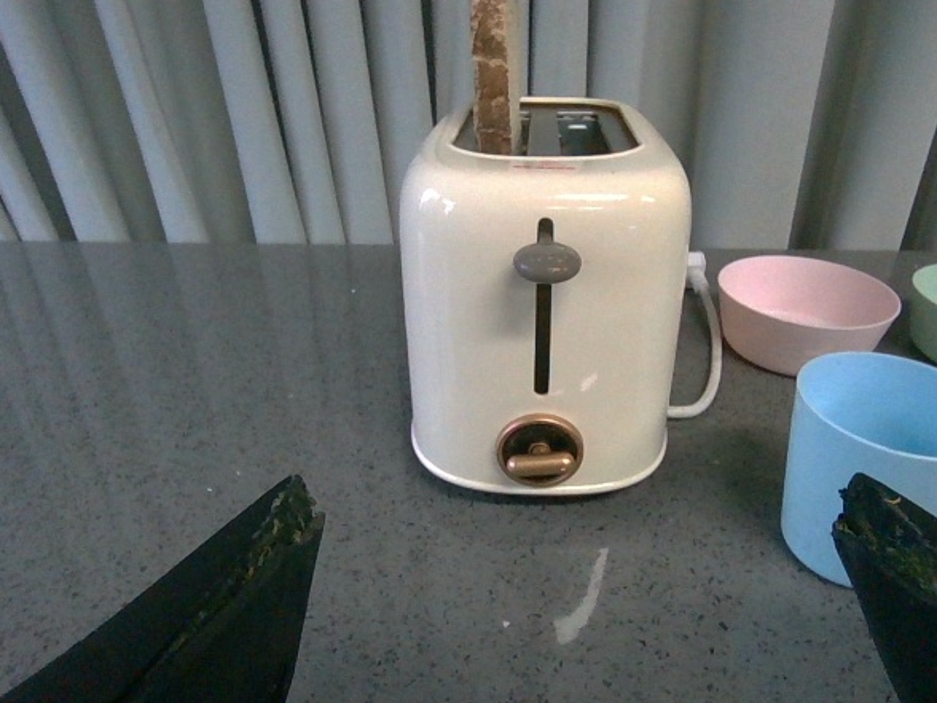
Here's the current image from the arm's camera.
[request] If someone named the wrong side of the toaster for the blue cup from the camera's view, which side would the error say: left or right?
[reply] left
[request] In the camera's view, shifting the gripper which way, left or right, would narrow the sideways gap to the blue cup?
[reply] right
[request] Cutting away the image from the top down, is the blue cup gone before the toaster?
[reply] no
